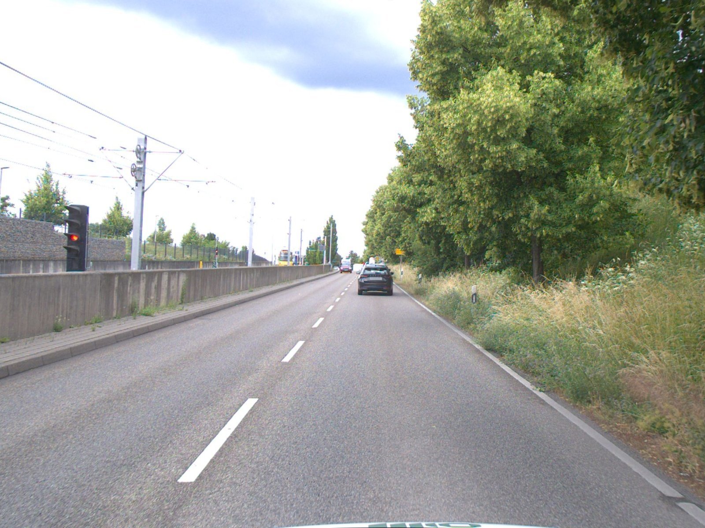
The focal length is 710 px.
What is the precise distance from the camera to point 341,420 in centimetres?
696

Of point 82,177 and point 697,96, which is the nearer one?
point 697,96

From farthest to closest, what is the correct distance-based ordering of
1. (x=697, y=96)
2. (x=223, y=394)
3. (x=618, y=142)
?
(x=223, y=394)
(x=618, y=142)
(x=697, y=96)

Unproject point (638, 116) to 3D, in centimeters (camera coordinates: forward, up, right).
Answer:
(589, 119, 241)

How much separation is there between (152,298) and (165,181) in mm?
14545

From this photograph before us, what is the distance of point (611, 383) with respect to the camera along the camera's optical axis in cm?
763

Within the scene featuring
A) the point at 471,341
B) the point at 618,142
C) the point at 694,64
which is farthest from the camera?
the point at 471,341

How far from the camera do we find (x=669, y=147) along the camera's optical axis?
544 cm

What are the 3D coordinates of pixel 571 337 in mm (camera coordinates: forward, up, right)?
(10379, -1043, 3243)

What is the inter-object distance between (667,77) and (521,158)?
10252 millimetres

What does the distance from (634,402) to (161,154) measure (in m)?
28.4

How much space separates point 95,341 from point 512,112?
9.13m

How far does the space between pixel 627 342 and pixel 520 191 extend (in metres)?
8.91

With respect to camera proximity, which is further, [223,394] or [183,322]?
[183,322]

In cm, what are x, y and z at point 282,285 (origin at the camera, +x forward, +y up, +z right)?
(4272, -125, -416)

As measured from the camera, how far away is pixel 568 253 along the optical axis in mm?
20711

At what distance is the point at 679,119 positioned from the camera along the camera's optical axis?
5.06 metres

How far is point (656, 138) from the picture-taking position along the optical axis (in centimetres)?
547

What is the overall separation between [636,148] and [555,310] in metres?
4.80

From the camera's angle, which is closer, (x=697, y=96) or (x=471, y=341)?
(x=697, y=96)

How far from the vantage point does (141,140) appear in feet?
106

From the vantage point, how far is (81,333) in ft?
44.4

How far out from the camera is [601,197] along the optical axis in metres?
16.1
